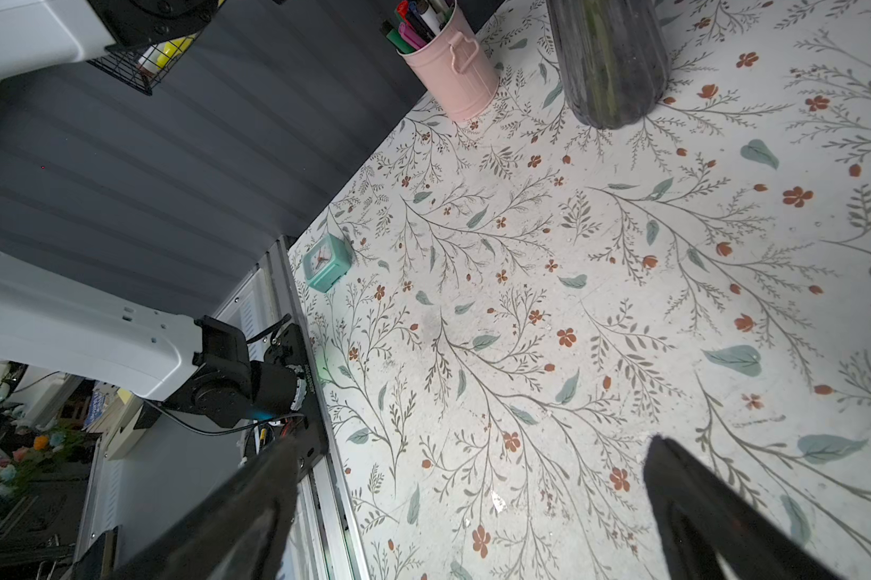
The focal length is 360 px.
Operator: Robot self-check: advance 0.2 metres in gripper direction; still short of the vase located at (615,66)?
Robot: Yes
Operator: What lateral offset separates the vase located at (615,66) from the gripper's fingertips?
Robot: Looks like 0.121 metres to the right.
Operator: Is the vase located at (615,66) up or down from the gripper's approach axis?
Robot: The gripper should go up.
